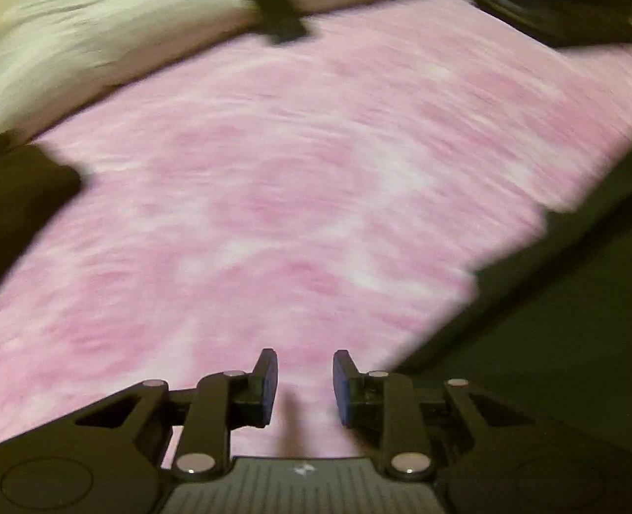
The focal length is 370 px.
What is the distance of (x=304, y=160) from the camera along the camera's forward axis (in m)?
0.312

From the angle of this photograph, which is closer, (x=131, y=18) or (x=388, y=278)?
(x=388, y=278)

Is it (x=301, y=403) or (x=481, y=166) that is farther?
(x=481, y=166)

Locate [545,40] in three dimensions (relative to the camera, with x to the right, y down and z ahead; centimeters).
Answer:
(39.6, -37.6, 45.8)

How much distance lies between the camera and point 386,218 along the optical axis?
25.9 cm

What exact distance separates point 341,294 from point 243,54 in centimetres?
45.7

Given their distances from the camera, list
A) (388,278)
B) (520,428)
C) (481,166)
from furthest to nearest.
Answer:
(481,166) → (388,278) → (520,428)

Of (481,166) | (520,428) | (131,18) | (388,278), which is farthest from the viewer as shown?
(131,18)

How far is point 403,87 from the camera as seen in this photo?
38.0 cm

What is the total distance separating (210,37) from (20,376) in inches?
22.67

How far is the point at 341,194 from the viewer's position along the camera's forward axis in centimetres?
28.0

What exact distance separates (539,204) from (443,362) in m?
0.163

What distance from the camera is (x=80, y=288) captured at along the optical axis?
25.3 centimetres

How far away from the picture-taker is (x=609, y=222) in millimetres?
223

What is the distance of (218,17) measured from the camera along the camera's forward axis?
514 mm

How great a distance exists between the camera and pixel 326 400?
18.2 centimetres

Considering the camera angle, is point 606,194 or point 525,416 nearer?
point 525,416

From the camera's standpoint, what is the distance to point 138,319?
22.8cm

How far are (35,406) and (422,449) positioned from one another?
0.860 ft

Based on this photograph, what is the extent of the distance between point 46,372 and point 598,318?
1.252 ft

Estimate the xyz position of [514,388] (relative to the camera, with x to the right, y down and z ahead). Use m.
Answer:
(0.107, 0.069, 0.168)

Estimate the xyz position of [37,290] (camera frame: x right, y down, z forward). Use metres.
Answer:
(-0.247, 0.027, 0.257)

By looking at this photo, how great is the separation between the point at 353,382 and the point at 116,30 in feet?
2.074
